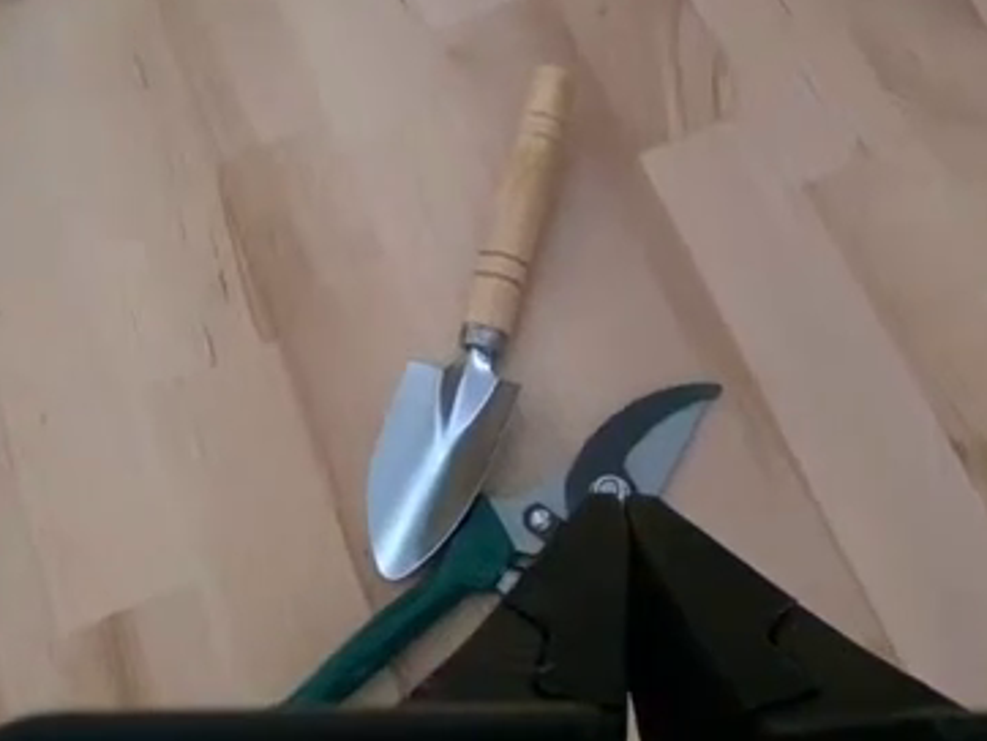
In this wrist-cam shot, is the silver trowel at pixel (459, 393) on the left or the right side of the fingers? left
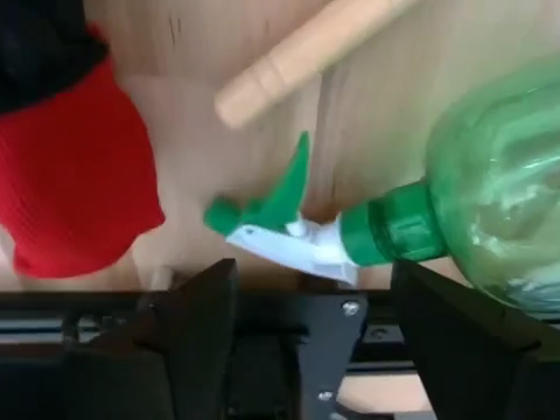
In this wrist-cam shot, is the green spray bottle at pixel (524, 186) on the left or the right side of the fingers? right
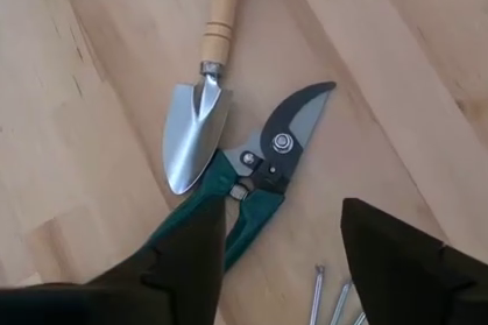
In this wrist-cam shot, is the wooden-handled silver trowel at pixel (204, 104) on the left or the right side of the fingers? left
